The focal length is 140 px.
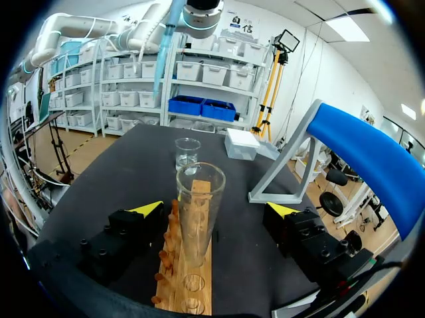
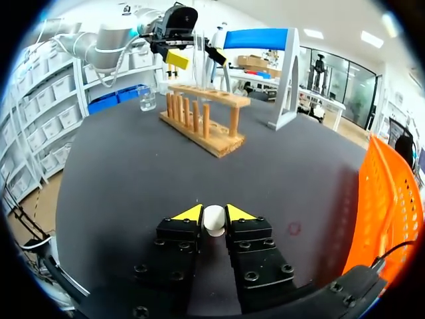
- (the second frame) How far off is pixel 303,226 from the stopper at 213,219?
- Roughly 11.0 centimeters
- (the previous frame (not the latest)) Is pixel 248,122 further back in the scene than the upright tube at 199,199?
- Yes
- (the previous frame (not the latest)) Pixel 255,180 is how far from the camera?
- Roughly 40.1 centimeters
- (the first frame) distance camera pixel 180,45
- Roughly 137.2 centimeters
